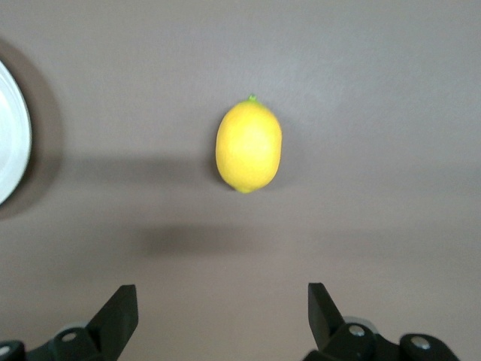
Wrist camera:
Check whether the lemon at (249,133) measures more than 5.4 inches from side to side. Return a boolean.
false
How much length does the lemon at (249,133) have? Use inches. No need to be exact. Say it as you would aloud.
three inches
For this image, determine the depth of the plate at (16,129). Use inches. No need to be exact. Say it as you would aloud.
eleven inches
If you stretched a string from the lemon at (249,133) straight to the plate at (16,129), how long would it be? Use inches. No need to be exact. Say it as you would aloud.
nine inches
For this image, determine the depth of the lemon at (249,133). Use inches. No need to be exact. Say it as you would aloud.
ten inches
